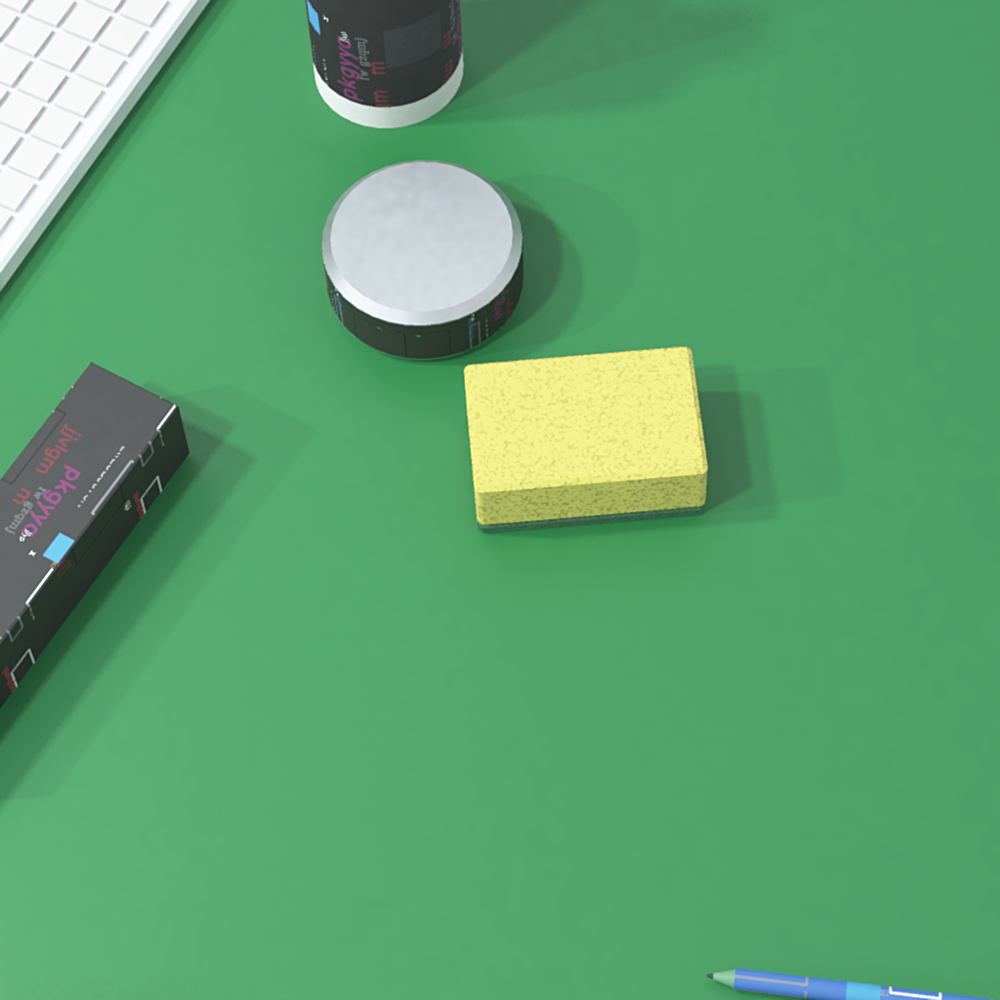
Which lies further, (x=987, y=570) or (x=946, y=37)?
(x=946, y=37)

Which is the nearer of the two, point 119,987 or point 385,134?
point 119,987

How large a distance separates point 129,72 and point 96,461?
219 millimetres

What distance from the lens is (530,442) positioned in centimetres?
116.7

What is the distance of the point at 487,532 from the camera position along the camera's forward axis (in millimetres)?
1186

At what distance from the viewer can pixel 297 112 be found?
1.298m

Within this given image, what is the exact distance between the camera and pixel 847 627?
116.2 centimetres

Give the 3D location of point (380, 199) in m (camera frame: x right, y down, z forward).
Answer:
(-0.051, -0.128, 1.230)

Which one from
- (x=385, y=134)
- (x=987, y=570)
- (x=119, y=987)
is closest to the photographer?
(x=119, y=987)

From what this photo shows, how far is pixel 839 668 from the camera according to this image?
1.153 meters

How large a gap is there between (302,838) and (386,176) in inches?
11.58

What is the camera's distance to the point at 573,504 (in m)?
1.172

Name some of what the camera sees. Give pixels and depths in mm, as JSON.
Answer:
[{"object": "sponge", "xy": [585, 439], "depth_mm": 1167}]

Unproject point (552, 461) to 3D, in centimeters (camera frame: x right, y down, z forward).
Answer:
(2.1, -1.5, 116.2)

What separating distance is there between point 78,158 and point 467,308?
19.8 cm

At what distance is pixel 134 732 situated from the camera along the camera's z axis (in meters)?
1.147

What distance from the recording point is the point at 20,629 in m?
1.136

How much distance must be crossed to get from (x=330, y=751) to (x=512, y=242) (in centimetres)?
23.3
